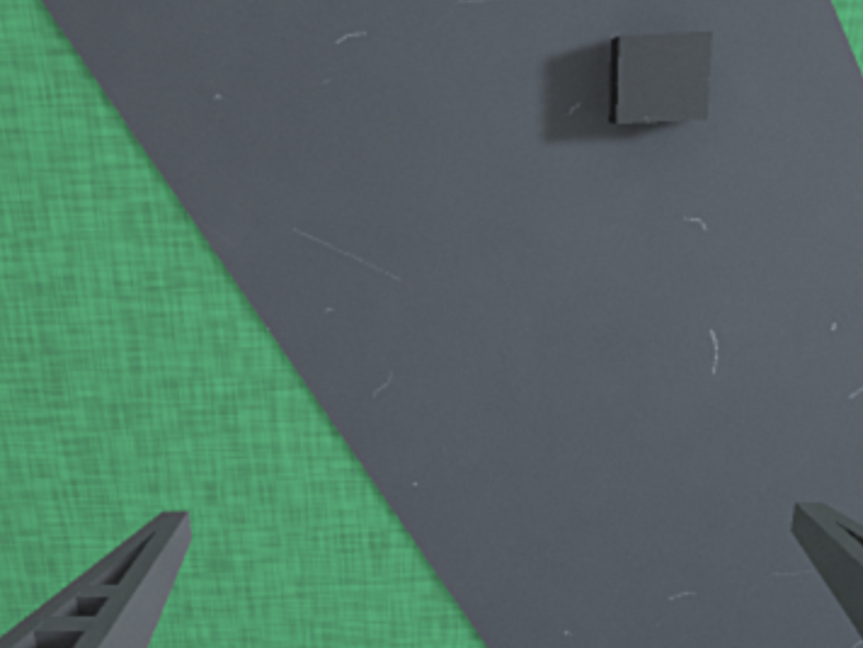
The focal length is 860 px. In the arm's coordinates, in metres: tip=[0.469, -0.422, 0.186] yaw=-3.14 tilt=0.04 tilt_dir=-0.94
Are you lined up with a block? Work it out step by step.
Block: at (660, 76)
Where the gripper would land: (465, 286)
Error right in the image ≈ 0.062 m
Error up in the image ≈ 0.071 m
Image right, in the arm's axes = (cos(yaw), sin(yaw)) = (cos(-3.14), sin(-3.14)) = (-1.000, -0.002)
Image up, in the arm's axes = (-sin(yaw), cos(yaw)) = (0.002, -1.000)
Move = error right · image right + error up · image up = 0.062 · (-1.000, -0.002) + 0.071 · (0.002, -1.000) = (-0.062, -0.071) m
New position = tip + move = (0.469, -0.422) + (-0.062, -0.071) = (0.407, -0.493) m
Length of the move = √((-0.062)² + (-0.071)²) = 0.094 m
Lined up (within 0.02 m)? 0.094 ≥ 0.02, so no
